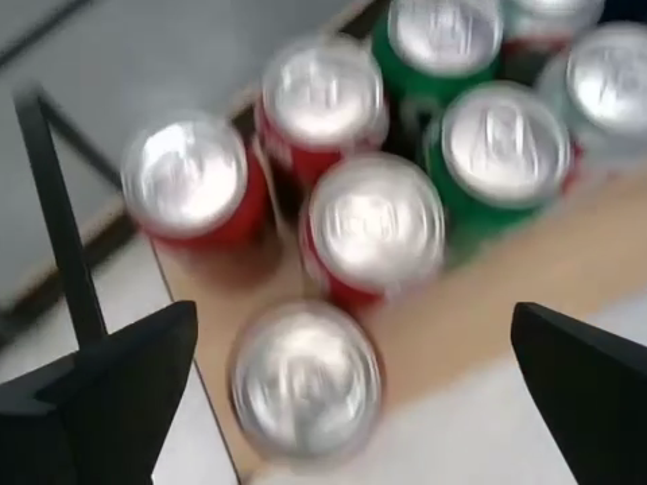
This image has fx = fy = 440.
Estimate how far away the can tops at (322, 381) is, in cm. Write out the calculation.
Physical size ≈ 5.7 cm
Edges: (229, 381), (382, 381)
Size in the image = 382 - 229 = 153 px
Distance = focal length * physical size / size in the image = 440 * 5.7 / 153 = 16.4 cm
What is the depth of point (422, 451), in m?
0.300
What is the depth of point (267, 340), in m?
0.165
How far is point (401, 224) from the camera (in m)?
0.175
